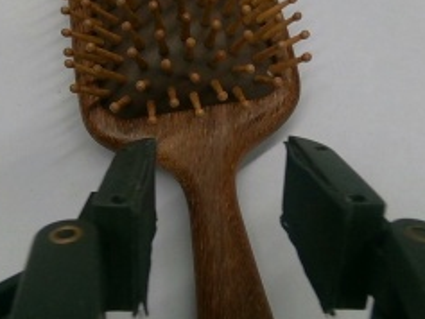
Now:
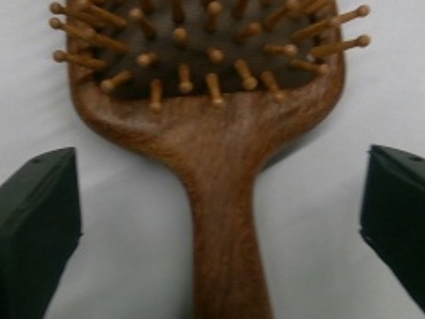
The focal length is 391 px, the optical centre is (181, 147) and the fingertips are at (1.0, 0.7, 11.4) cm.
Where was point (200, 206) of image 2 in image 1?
[193, 196]
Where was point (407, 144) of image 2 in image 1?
[355, 137]
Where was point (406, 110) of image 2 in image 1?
[354, 108]
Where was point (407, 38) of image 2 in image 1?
[349, 51]
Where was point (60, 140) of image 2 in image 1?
[75, 157]
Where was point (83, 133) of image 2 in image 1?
[94, 149]
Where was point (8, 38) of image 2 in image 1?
[25, 79]
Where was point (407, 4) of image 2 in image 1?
[346, 24]
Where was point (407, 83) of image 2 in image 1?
[353, 87]
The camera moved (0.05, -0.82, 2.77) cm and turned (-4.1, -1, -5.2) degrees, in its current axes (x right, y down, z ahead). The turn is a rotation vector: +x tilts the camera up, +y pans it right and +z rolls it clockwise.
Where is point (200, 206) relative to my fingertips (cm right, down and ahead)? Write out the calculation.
Match in image 1: (193, 196)
Lens distortion: small
Without the rotation = (193, 196) rotated by (4.1, 1, 5.2) degrees = (197, 169)
Disparity in y = 169 - 206 = -37 px
Pixels from centre = 169 - 147 = 22 px
Depth = (focal length · move down - pixels from centre · move ahead) / disparity = (391 · (-0.82) - 22 · 2.77) / (-37) = (-320.62 - 60.94) / (-37) = -381.56 / (-37) = 10.3 cm
Right of the camera = (x - centre x) · depth / focal length = (200 - 181) · 10.3 / 391 = 0.5 cm
Down from the camera = (y - centre y) · depth / focal length = (206 - 147) · 10.3 / 391 = 1.6 cm
Offset = (right, down, depth) - fingertips = (0.5, 1.6, 10.3) - (1.0, 0.7, 11.4) = (-0.5, 0.9, -1.1) cm
Between the fingers? yes
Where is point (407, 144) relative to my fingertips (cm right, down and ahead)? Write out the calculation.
Match in image 1: (355, 137)
Lens distortion: small
Without the rotation = (355, 137) rotated by (4.1, 1, 5.2) degrees = (365, 125)
Disparity in x = 365 - 407 = -42 px
Pixels from centre = 365 - 181 = 184 px
Depth = (focal length · move right - pixels from centre · move ahead) / disparity = (391 · 0.05 - 184 · 2.77) / (-42) = (19.55 - 509.68) / (-42) = -490.13 / (-42) = 11.7 cm
Right of the camera = (x - centre x) · depth / focal length = (407 - 181) · 11.7 / 391 = 6.8 cm
Down from the camera = (y - centre y) · depth / focal length = (144 - 147) · 11.7 / 391 = -0.1 cm
Offset = (right, down, depth) - fingertips = (6.8, -0.1, 11.7) - (1.0, 0.7, 11.4) = (5.8, -0.8, 0.3) cm
Between the fingers? no
